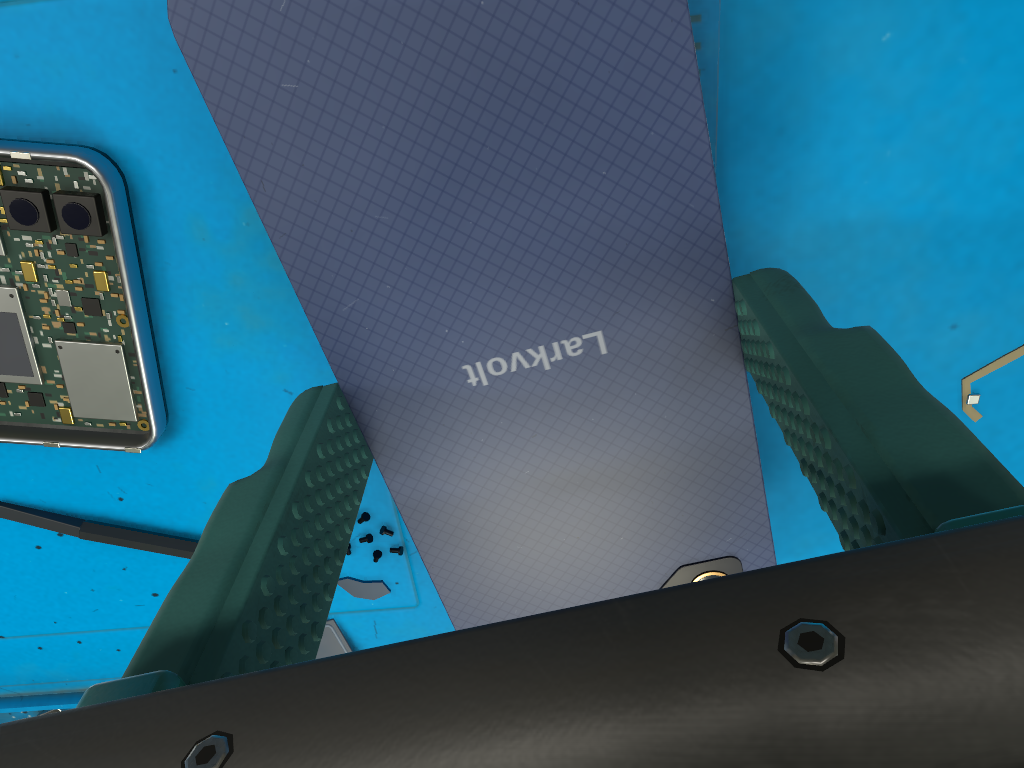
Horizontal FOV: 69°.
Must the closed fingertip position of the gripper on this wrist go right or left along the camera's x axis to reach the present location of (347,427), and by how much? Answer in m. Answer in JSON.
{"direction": "left", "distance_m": 0.039}

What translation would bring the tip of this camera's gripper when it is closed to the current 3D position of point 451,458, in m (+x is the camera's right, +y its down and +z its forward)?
(-0.019, 0.018, 0.008)

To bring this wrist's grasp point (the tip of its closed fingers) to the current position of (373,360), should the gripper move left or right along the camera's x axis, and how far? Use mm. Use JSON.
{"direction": "left", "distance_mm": 33}

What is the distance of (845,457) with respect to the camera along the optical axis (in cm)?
9.2

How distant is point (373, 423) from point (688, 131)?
8.4cm

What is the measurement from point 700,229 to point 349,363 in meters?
0.072

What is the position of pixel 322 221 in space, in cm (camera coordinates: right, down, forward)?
(-3.4, -2.9, 13.5)

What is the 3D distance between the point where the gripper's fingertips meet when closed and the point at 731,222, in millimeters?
59

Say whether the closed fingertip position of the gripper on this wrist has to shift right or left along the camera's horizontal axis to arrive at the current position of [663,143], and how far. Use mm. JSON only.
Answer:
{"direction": "right", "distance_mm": 20}

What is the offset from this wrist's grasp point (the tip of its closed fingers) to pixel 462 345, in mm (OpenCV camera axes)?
(-16, -5, -6)

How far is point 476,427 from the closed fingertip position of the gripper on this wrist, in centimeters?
1.8

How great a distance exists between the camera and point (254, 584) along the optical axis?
4.12 inches

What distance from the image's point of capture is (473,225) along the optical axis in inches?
5.31

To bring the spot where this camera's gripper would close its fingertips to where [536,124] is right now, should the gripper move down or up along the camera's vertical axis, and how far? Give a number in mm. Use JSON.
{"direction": "up", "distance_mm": 41}

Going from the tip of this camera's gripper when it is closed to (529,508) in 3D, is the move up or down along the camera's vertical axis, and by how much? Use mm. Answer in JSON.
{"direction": "down", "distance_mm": 30}

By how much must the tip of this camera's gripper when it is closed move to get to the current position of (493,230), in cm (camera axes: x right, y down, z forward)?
(-0.9, -2.5, -1.7)

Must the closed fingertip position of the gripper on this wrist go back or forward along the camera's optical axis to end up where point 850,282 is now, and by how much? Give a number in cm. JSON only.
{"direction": "forward", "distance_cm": 2.4}

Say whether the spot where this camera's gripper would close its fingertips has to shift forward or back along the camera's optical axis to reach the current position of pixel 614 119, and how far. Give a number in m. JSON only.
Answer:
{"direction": "back", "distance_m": 0.027}

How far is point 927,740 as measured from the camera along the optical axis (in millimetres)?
48

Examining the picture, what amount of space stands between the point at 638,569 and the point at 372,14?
0.129m
